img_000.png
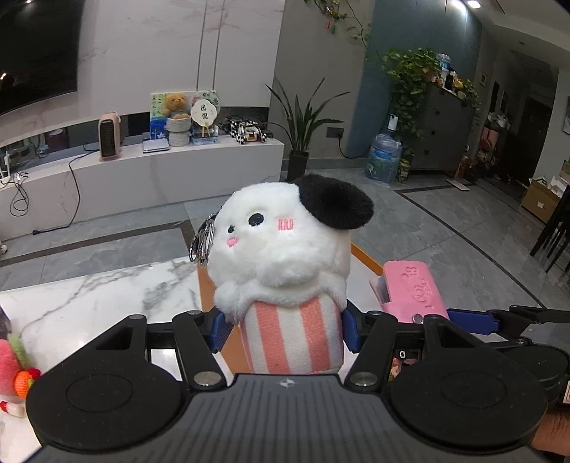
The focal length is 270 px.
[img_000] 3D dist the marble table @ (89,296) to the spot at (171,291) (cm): 15.4
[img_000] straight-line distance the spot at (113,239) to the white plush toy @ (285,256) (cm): 128.9
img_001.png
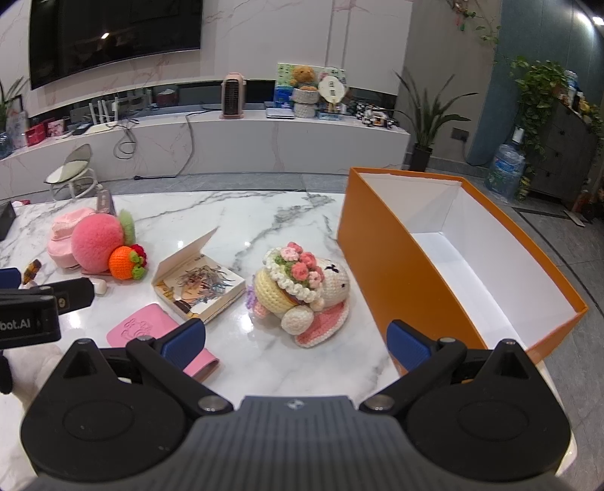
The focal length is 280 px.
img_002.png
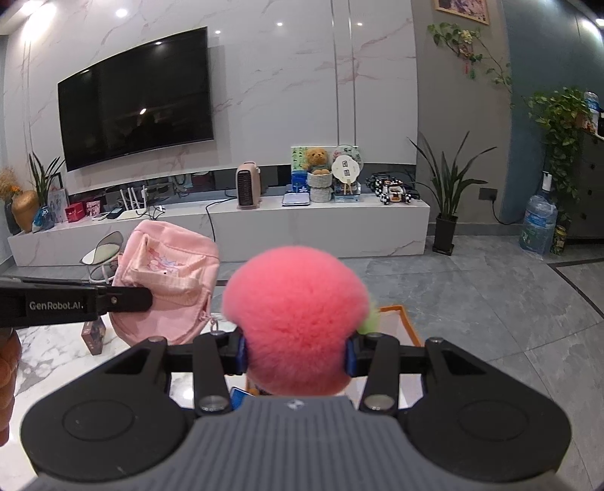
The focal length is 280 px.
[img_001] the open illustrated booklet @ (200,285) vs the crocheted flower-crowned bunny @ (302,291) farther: open illustrated booklet
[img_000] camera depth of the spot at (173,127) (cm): 126.5
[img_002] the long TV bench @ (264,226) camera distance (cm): 153.1
